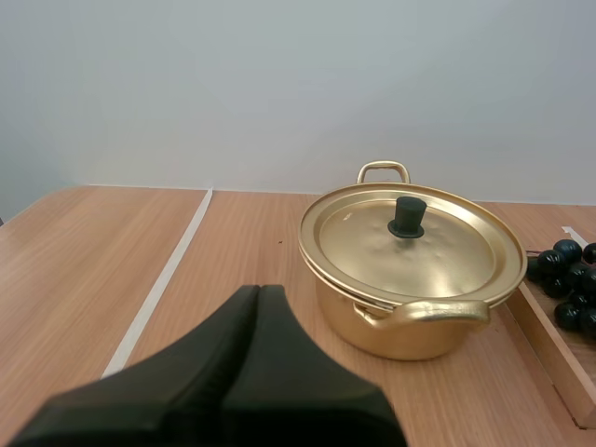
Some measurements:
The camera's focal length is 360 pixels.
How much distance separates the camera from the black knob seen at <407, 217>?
About 27.1 cm.
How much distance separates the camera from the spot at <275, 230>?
About 42.5 cm.
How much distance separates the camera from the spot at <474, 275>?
About 24.8 cm.
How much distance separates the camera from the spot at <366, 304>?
About 22.6 cm.
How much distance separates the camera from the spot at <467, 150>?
About 45.9 cm.
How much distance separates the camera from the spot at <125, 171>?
About 50.1 cm.
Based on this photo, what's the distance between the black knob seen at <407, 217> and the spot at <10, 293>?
It comes to 35.2 cm.
